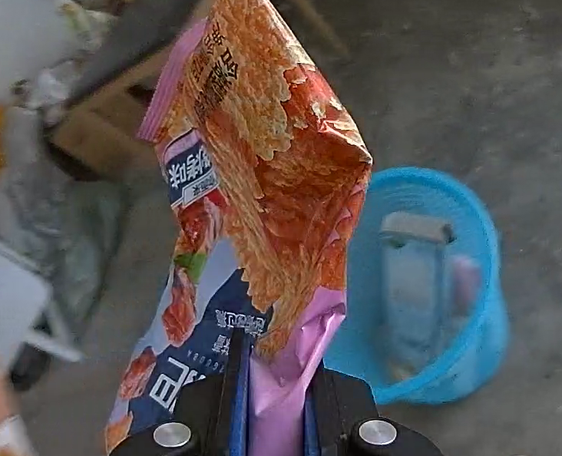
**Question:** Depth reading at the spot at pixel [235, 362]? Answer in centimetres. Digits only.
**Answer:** 9.3

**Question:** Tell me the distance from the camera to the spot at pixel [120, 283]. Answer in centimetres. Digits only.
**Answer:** 120.2

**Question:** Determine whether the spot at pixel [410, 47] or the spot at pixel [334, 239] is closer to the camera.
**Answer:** spot at pixel [334, 239]

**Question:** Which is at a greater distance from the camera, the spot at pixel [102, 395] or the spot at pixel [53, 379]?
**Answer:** spot at pixel [53, 379]

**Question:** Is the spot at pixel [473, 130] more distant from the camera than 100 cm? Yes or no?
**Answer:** No

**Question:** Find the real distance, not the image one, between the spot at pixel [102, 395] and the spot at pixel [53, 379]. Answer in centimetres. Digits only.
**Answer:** 30.1

